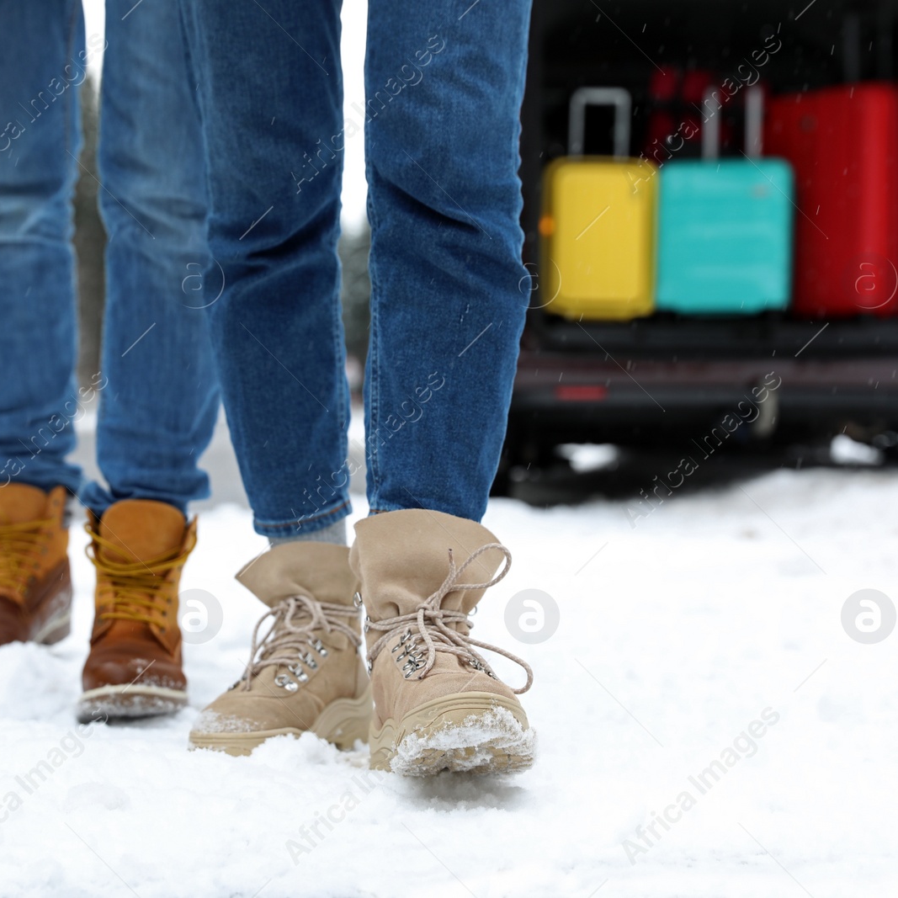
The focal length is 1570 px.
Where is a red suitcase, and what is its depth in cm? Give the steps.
Position in the image: (859, 198)
Opposite edges: (848, 85), (869, 314)
Apparent size = √((869 - 848)² + (314 - 85)²) = 230 px
Real size ≈ 64.7 cm
Distance from the camera = focal length · real size / apparent size = 1570 · 64.7 / 230 = 441.6 cm
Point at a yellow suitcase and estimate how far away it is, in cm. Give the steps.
Position in the image: (599, 222)
Opposite edges: (599, 87), (599, 319)
Apparent size = 319 - 87 = 232 px
Real size ≈ 64.6 cm
Distance from the camera = focal length · real size / apparent size = 1570 · 64.6 / 232 = 437.2 cm
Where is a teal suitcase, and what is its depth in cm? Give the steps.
Position in the image: (725, 225)
Opposite edges: (714, 314), (750, 87)
Apparent size = √((750 - 714)² + (314 - 87)²) = 230 px
Real size ≈ 63.9 cm
Distance from the camera = focal length · real size / apparent size = 1570 · 63.9 / 230 = 436.2 cm
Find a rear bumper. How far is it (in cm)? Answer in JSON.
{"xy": [746, 381], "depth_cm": 408.4}
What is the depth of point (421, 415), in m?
2.371
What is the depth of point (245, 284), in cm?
250.8
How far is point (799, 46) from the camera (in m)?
4.932
